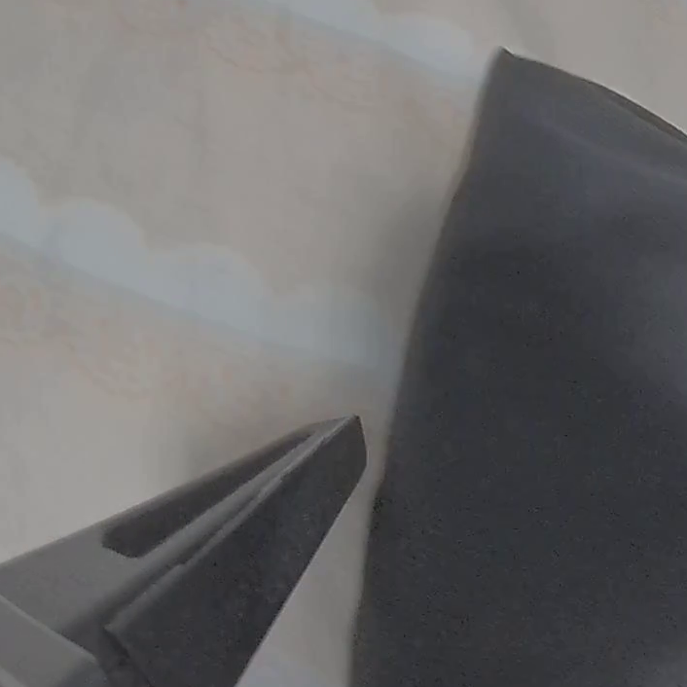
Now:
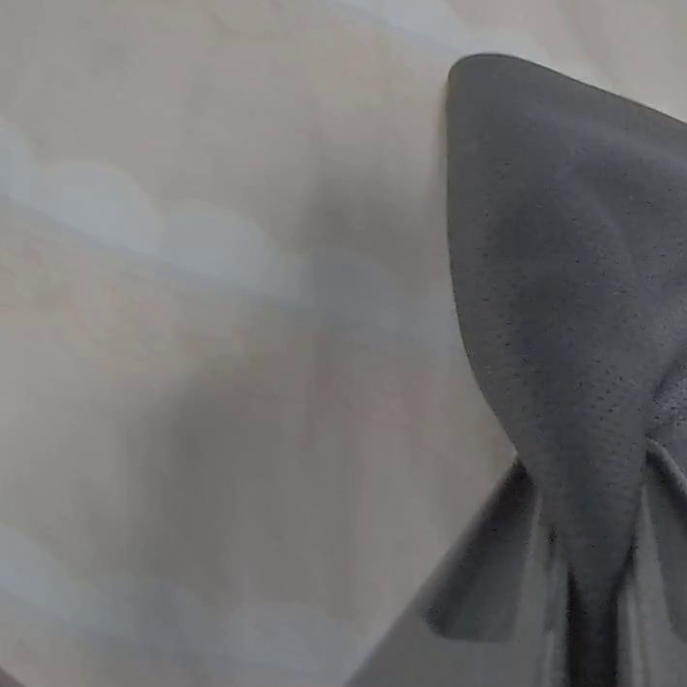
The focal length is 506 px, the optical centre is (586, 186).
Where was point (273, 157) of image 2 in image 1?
[170, 153]
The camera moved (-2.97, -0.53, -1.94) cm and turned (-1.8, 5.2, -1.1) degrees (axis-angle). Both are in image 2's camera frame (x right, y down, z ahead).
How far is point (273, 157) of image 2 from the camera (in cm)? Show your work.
Same point in image 1: (170, 153)
Lens distortion: too large to triangulate
Depth by eye ≈ 10.3 cm
